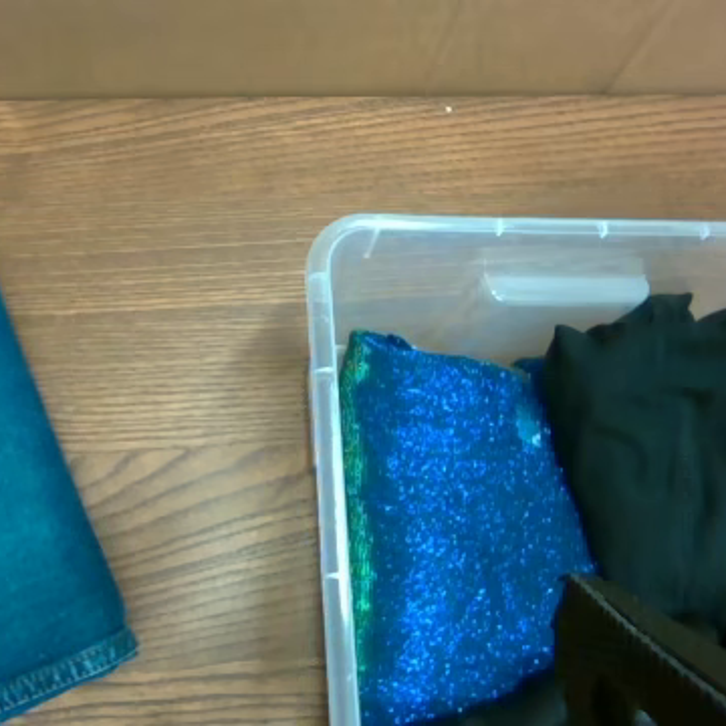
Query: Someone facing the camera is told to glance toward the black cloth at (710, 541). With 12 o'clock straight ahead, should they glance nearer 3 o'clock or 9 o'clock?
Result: 9 o'clock.
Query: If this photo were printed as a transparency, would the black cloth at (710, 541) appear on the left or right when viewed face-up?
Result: Right.
